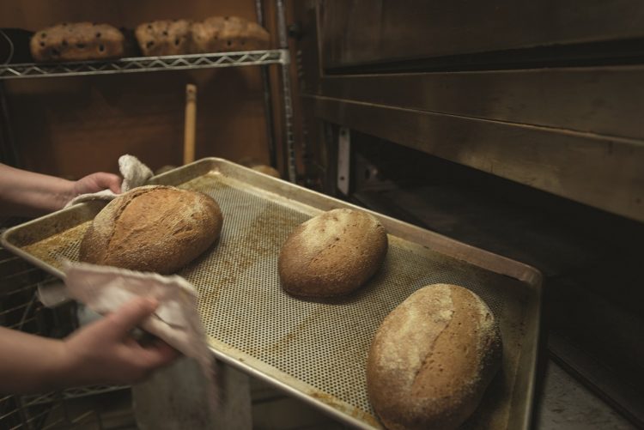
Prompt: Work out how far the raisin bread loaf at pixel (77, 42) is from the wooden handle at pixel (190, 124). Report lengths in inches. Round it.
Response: ~12 inches

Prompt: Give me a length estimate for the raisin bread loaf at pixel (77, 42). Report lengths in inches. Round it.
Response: ~8 inches

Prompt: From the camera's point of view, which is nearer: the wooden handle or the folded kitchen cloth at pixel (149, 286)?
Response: the folded kitchen cloth

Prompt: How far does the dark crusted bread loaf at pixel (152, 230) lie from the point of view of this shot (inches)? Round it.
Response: ~24 inches

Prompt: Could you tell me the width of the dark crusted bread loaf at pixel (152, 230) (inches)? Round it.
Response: ~5 inches

